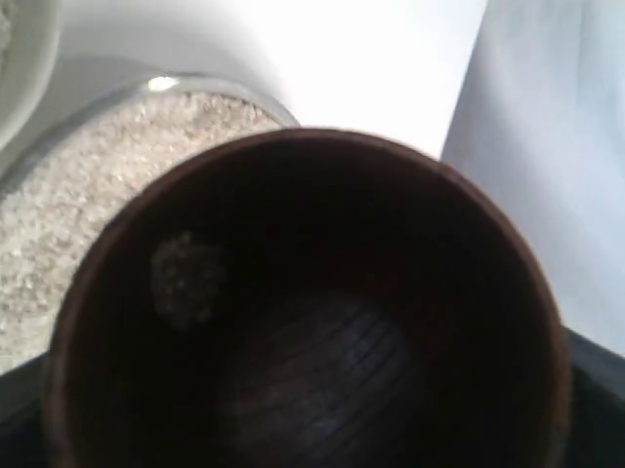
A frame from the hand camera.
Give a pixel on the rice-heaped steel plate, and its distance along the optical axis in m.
x=161, y=83, 0.215 m
